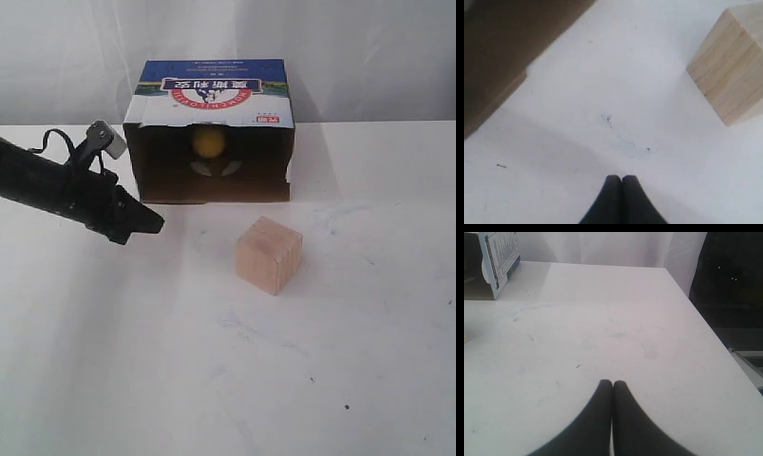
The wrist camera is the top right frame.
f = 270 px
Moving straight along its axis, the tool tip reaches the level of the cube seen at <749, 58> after 7.2 cm.
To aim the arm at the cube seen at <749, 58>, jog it 8.0 cm right and 4.8 cm up.
